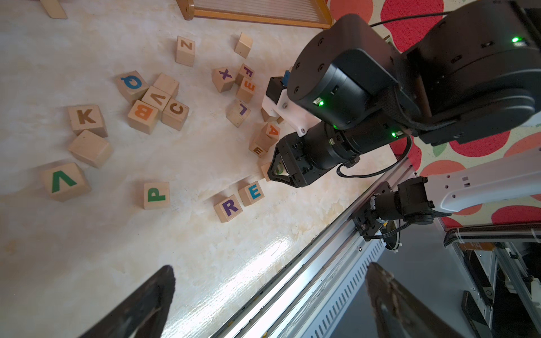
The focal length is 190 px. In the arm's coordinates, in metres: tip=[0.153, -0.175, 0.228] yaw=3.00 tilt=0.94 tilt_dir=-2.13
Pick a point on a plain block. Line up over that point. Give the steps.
Plain block: pixel (89, 148)
Going straight down, the gripper lands at: (193, 253)
Offset right in the picture ≈ -0.138 m
Offset up in the picture ≈ 0.113 m
Picture right, in the arm's axes = (cos(yaw), sin(yaw)) = (cos(3.00), sin(3.00)) = (-0.990, 0.141)
Picture up, in the arm's axes = (-sin(yaw), cos(yaw)) = (-0.141, -0.990)
Move = offset right × picture right + offset up × picture up = -0.138 × (-0.990, 0.141) + 0.113 × (-0.141, -0.990) = (0.121, -0.131) m
Target = tip + move = (0.153, -0.175) + (0.121, -0.131) = (0.274, -0.306) m
Distance to move = √(0.121² + (-0.131)²) = 0.178 m
Lined up to begin with (within 0.02 m)? 0.178 ≥ 0.02, so no
